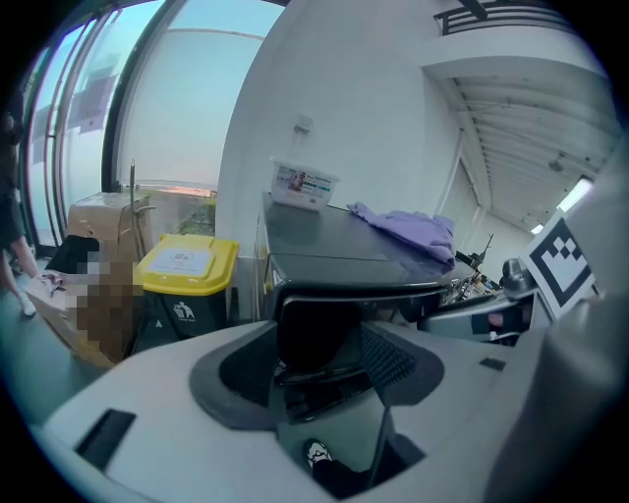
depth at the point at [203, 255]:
50.6cm.
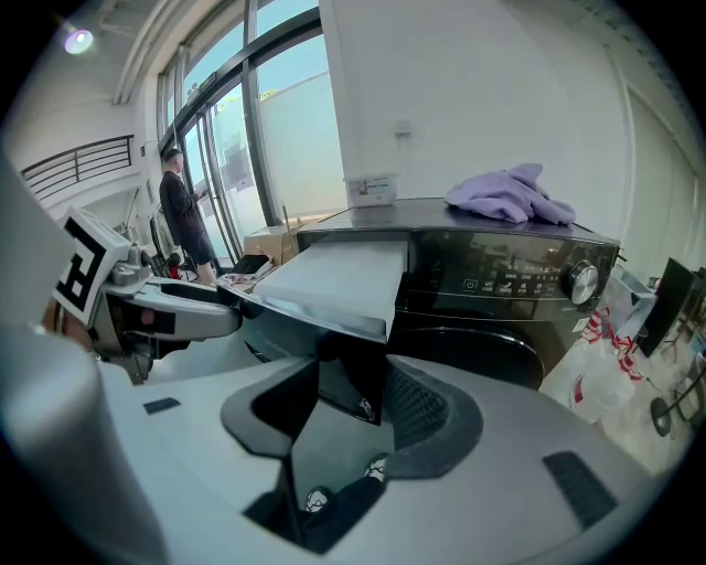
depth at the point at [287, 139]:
114.7cm.
